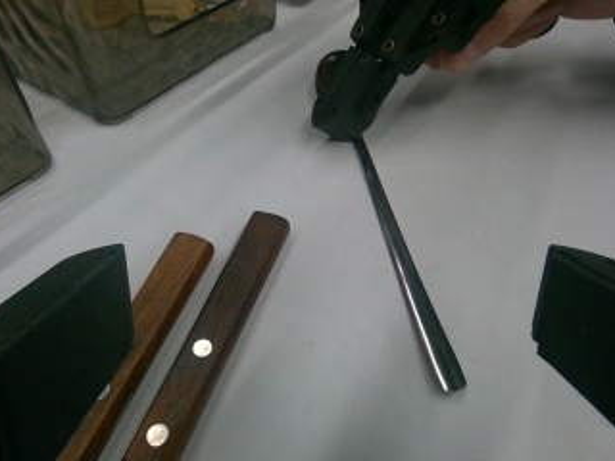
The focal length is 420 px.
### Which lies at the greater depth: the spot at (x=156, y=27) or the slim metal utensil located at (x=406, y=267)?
the spot at (x=156, y=27)

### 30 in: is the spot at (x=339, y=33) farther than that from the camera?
no

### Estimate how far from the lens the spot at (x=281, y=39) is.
11.0 in

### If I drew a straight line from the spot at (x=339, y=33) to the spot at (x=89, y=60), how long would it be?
6.9 in

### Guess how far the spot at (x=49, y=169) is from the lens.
7.2 in

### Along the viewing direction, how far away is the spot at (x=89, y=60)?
7.1 in

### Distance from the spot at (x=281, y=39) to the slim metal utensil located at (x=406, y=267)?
7.6 in

